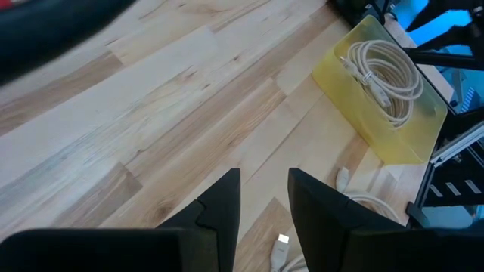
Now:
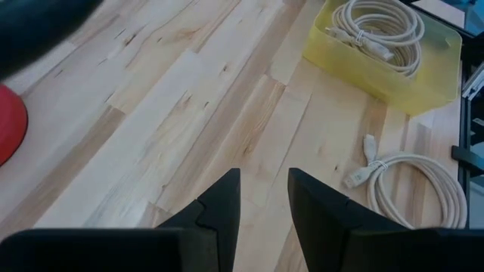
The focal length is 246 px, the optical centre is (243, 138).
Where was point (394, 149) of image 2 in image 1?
[361, 189]
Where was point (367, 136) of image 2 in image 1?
[343, 169]
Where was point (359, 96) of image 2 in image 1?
[347, 130]
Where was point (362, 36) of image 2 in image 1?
[370, 77]
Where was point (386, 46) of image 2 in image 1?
[386, 93]
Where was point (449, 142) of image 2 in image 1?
[407, 198]
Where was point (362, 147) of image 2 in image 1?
[335, 177]
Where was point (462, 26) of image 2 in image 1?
[449, 100]
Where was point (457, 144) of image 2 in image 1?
[413, 202]
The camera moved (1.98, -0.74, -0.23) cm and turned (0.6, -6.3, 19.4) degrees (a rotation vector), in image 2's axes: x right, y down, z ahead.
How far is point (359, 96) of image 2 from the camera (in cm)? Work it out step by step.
Match in image 1: (347, 130)
Lens distortion: small
Without the rotation = (347, 130) rotated by (-0.6, 6.3, -19.4) degrees = (371, 92)
Parallax in x = 371 - 359 = 12 px
Pixels from centre = 371 - 243 = 128 px
Depth = (focal length · move right - pixels from centre · move ahead) / parallax = (246 · 1.98 - 128 · (-0.23)) / 12 = (487.08 - (-29.44)) / 12 = 516.52 / 12 = 43.0 cm
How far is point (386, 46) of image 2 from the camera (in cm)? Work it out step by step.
Match in image 1: (386, 93)
Lens distortion: small
Without the rotation = (386, 93) rotated by (-0.6, 6.3, -19.4) degrees = (399, 40)
Parallax in x = 399 - 386 = 13 px
Pixels from centre = 399 - 243 = 156 px
Depth = (focal length · move right - pixels from centre · move ahead) / parallax = (246 · 1.98 - 156 · (-0.23)) / 13 = (487.08 - (-35.88)) / 13 = 522.96 / 13 = 40.2 cm
